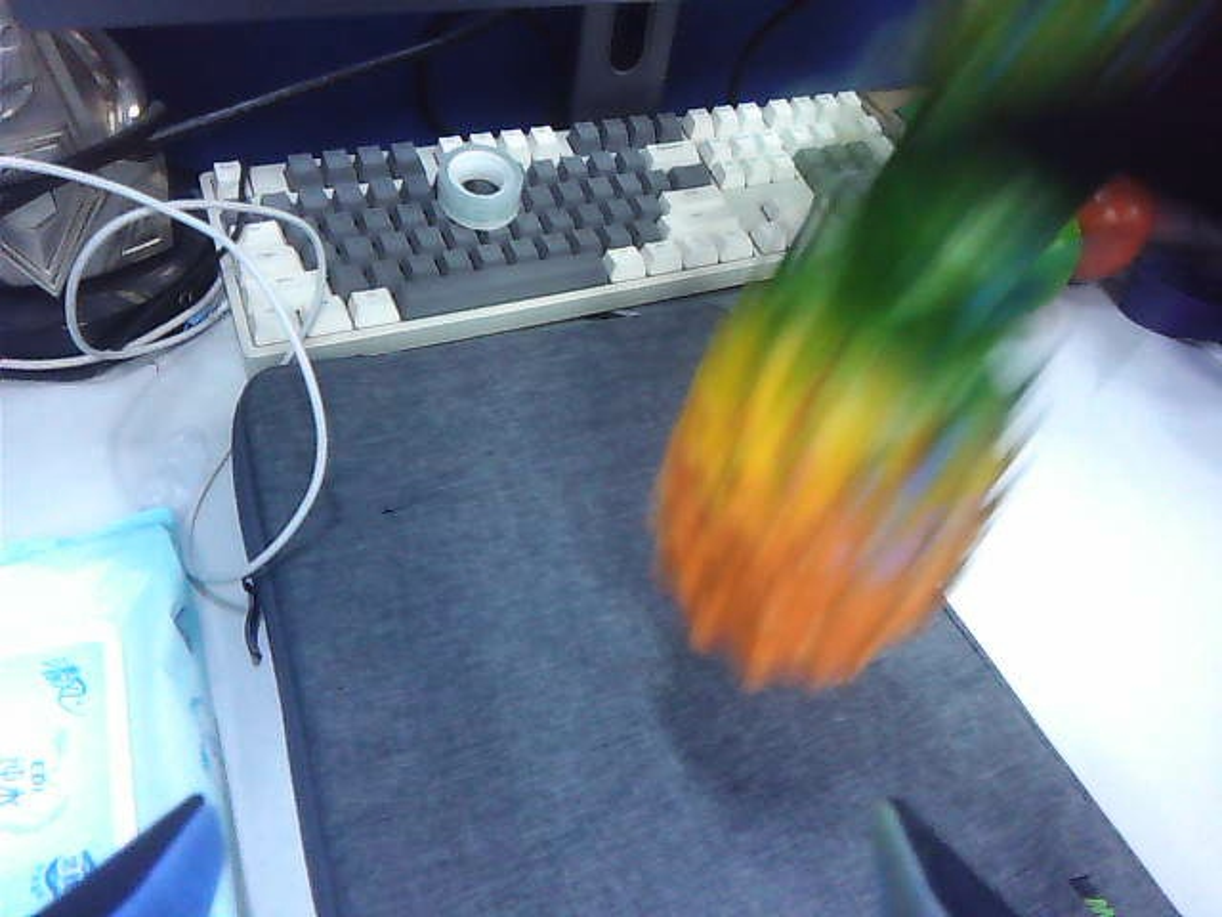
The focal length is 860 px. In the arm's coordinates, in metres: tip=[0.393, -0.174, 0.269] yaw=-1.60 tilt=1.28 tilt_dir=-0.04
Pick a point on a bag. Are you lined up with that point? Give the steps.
Bag: pixel (825, 482)
Going straight down, the gripper lands: below the image
Offset right in the image ≈ 0.062 m
Offset up in the image ≈ 0.112 m
Image right, in the arm's axes = (cos(yaw), sin(yaw)) = (cos(-1.60), sin(-1.60)) = (-0.029, -1.000)
Image up, in the arm's axes = (-sin(yaw), cos(yaw)) = (1.000, -0.029)
Move = offset right × image right + offset up × image up = 0.062 × (-0.029, -1.000) + 0.112 × (1.000, -0.029) = (0.110, -0.065) m
Goal = tip + move = (0.393, -0.174) + (0.110, -0.065) = (0.503, -0.239) m
Length of the move = √(0.110² + (-0.065)²) = 0.128 m
Lined up (within 0.02 m)? 0.128 ≥ 0.02, so no
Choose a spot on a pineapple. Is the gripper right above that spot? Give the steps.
Pineapple: pixel (841, 518)
Going straight down, the gripper lands: below the image
Offset right in the image ≈ 0.067 m
Offset up in the image ≈ 0.107 m
Image right, in the arm's axes = (cos(yaw), sin(yaw)) = (cos(-1.60), sin(-1.60)) = (-0.029, -1.000)
Image up, in the arm's axes = (-sin(yaw), cos(yaw)) = (1.000, -0.029)
Move = offset right × image right + offset up × image up = 0.067 × (-0.029, -1.000) + 0.107 × (1.000, -0.029) = (0.105, -0.070) m
Goal = tip + move = (0.393, -0.174) + (0.105, -0.070) = (0.498, -0.244) m
Length of the move = √(0.105² + (-0.070)²) = 0.126 m
Lined up (within 0.02 m)? 0.126 ≥ 0.02, so no
